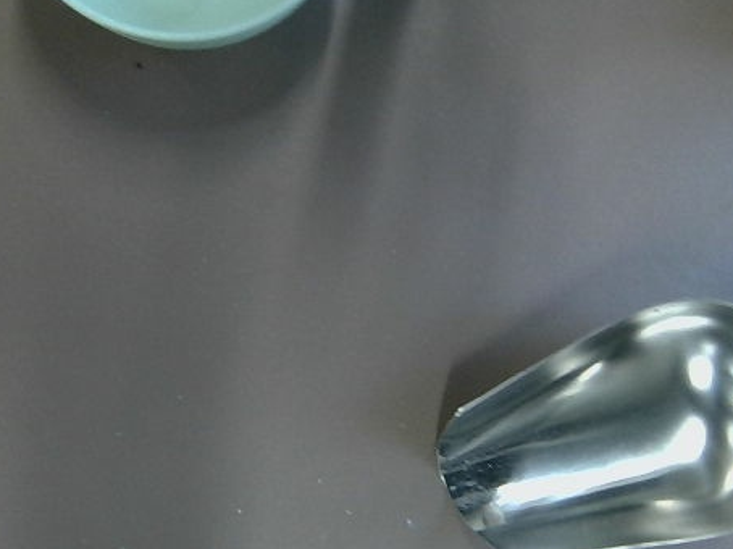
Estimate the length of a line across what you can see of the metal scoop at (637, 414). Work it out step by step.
Real size ≈ 9.6 cm
Endpoints: (626, 320), (654, 544)
Size in pixels = sqrt((654 - 626)^2 + (544 - 320)^2) = 226 px
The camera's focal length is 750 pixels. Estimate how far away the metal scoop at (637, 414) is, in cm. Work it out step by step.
Distance = focal length * real size / size in pixels = 750 * 9.6 / 226 = 31.9 cm
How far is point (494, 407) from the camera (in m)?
0.318
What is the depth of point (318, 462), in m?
0.332
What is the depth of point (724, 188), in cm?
33.9
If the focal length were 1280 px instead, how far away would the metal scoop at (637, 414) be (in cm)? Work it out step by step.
Distance = focal length * real size / size in pixels = 1280 * 9.6 / 226 = 54.4 cm
